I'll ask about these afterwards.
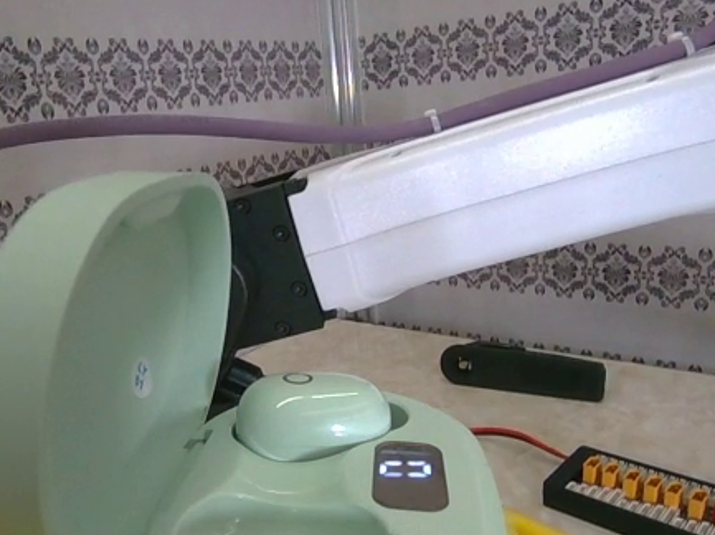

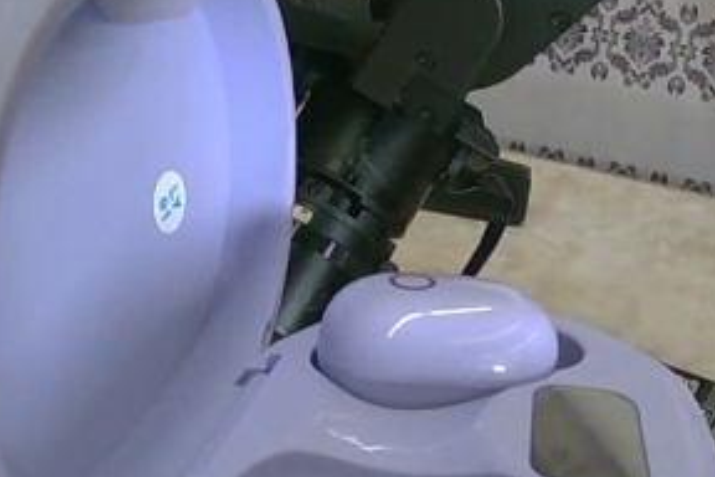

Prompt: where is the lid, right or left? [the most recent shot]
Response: left

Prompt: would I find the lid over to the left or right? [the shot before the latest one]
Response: left

